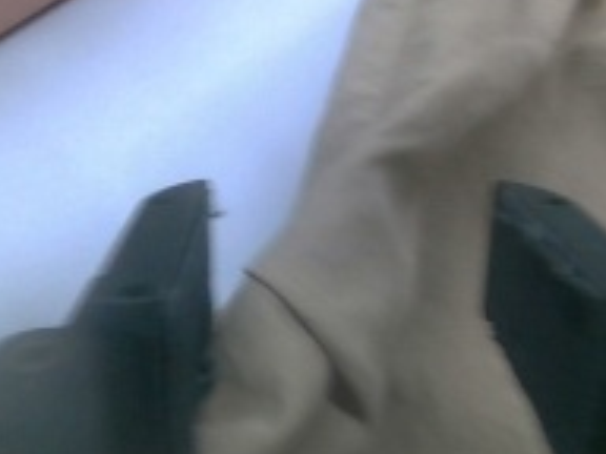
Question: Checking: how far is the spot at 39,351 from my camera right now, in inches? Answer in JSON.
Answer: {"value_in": 2.6}

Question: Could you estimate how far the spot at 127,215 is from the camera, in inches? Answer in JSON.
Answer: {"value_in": 7.8}

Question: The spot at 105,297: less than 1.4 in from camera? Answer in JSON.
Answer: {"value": false}

